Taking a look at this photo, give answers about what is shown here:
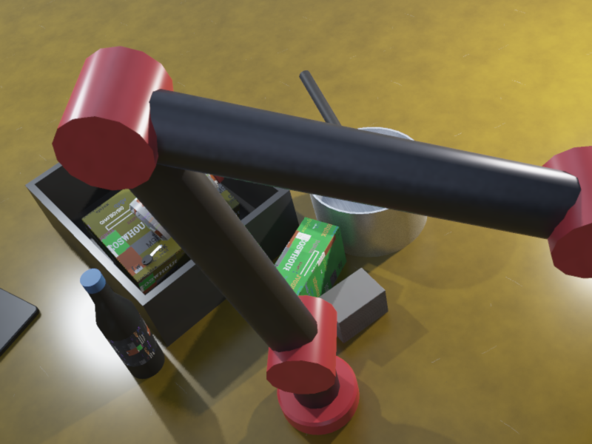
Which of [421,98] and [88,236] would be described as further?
[421,98]

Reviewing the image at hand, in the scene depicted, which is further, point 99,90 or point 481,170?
point 481,170

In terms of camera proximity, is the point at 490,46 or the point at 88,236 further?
the point at 490,46

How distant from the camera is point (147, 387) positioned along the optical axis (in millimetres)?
1106

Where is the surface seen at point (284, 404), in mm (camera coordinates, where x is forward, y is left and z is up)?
(1007, 16, -259)

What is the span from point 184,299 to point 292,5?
0.918m

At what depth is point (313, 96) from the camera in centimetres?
129.2

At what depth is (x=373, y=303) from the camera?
3.531 ft

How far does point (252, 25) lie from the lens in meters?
1.715

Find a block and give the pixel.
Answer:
(356,303)

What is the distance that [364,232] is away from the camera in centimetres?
114.4

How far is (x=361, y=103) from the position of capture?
4.778ft

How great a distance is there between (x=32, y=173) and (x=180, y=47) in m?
0.472

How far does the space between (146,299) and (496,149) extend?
68.5 centimetres

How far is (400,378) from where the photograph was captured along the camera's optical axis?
3.410 feet

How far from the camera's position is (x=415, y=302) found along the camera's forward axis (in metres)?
1.120

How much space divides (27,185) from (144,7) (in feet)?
2.512

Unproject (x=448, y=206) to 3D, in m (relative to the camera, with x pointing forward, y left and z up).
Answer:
(0.654, -0.141, 0.015)
